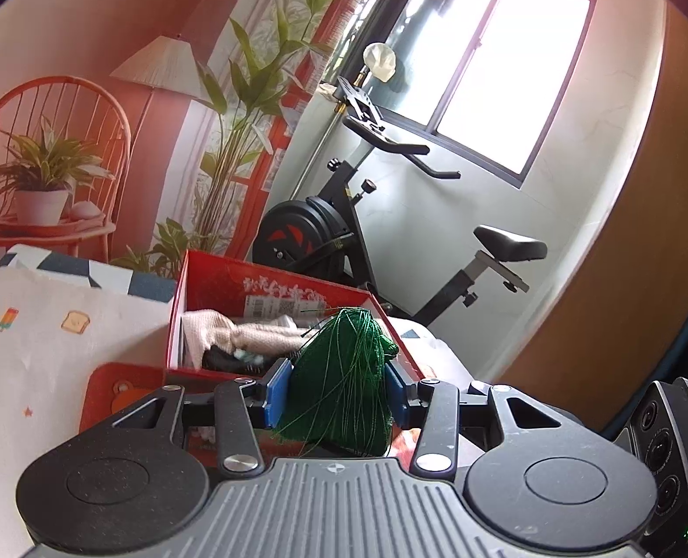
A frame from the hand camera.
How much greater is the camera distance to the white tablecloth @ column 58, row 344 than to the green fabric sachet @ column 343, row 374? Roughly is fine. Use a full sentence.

The distance from the camera to the white tablecloth @ column 58, row 344 exceeds that to the green fabric sachet @ column 343, row 374 by 16 centimeters.

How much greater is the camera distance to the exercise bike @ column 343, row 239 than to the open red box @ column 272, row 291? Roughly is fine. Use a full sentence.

The distance from the camera to the exercise bike @ column 343, row 239 exceeds that to the open red box @ column 272, row 291 by 70 centimeters.

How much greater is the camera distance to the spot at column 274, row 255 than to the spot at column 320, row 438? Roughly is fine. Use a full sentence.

The distance from the camera to the spot at column 274, row 255 exceeds that to the spot at column 320, row 438 by 126 centimeters.

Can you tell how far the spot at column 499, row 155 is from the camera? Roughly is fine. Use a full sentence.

From where the picture was taken, the spot at column 499, row 155 is about 128 centimeters away.

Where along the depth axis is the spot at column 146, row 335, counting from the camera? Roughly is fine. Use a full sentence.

The range from the camera to the spot at column 146, row 335 is 41 centimeters.

